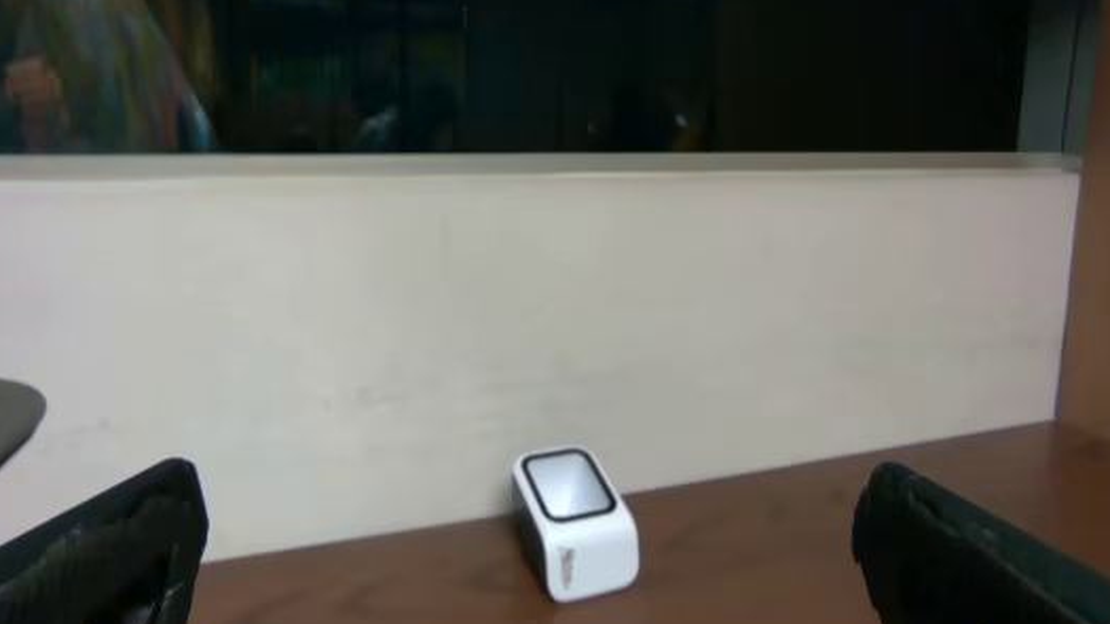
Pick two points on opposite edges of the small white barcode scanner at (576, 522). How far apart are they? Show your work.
Physical span: about 13.1 cm
Edge pixels: (562, 449), (591, 594)
Span in pixels = sqrt((591 - 562)^2 + (594 - 449)^2) = 148 px
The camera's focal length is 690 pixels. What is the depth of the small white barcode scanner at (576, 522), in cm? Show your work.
Depth = focal length * physical span / span in pixels = 690 * 13.1 / 148 = 61.1 cm
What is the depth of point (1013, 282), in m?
0.917
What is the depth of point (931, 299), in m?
0.873
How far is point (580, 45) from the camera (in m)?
0.722
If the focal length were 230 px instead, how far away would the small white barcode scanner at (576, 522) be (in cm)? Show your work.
Depth = focal length * physical span / span in pixels = 230 * 13.1 / 148 = 20.4 cm
